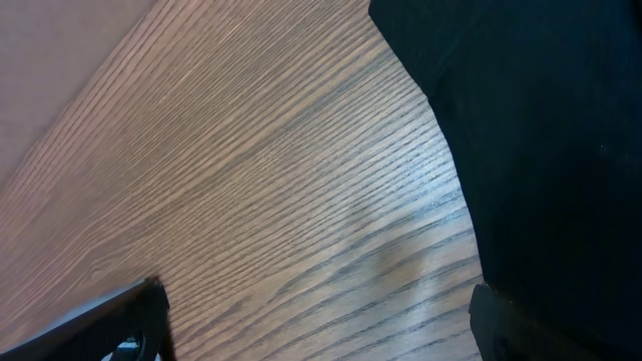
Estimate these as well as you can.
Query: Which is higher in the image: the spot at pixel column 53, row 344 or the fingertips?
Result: the fingertips
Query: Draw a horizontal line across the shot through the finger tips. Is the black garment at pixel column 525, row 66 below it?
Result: no
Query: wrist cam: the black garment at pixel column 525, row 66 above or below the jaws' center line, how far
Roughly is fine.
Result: up by 57 millimetres
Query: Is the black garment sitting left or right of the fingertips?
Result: right
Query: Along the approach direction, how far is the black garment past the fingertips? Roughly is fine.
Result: 84 millimetres
